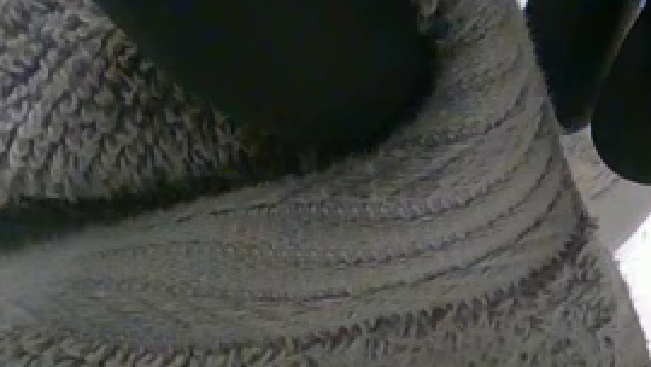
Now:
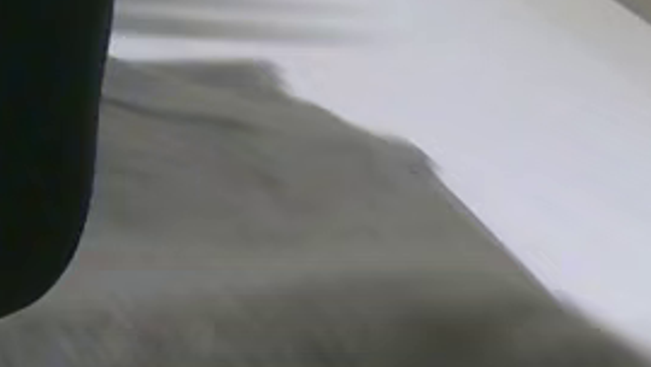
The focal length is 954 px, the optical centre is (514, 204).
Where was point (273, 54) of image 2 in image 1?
out of view
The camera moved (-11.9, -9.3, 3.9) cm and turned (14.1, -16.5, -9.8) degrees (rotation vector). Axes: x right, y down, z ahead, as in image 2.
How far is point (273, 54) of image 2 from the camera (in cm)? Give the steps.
Match in image 1: out of view, so can't triangulate
Depth: about 45.0 cm
